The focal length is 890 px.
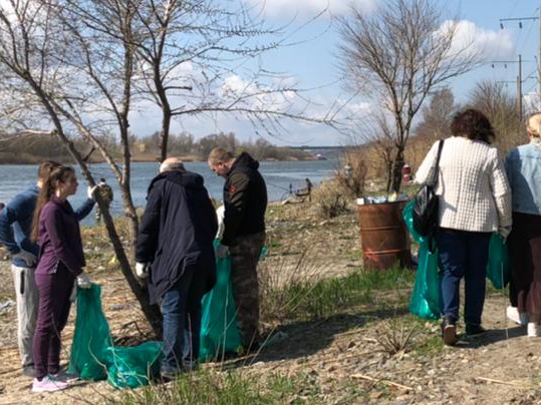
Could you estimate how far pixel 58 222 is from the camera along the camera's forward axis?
23.7ft

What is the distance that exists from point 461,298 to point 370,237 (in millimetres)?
2348

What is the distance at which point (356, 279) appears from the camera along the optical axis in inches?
377

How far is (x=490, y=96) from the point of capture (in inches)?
1212

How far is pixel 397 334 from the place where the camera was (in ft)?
22.4

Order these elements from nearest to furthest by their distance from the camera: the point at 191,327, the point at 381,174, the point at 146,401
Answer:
the point at 146,401, the point at 191,327, the point at 381,174

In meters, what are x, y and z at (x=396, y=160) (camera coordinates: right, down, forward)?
(3.28, -1.07, 22.68)

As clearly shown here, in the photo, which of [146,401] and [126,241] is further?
[126,241]

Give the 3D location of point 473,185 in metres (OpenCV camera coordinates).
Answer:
(1.43, -0.11, 6.15)

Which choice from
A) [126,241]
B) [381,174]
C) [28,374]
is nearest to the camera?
[28,374]

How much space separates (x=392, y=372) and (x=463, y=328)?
2.90 ft

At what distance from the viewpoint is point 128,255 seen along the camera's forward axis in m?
17.5

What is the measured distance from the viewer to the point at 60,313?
7.42 m

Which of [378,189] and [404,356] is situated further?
[378,189]

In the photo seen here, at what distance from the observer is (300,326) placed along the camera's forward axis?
8264 mm

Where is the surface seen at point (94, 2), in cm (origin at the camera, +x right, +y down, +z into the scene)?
(-153, -176, 796)

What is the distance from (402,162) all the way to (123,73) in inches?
609

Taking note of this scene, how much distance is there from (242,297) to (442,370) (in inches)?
79.1

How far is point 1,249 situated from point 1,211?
18.1 meters

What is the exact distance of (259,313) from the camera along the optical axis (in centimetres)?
782

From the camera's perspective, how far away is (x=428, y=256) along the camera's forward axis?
687 centimetres

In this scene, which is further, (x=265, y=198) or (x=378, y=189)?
(x=378, y=189)

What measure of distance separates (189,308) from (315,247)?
8.58 meters
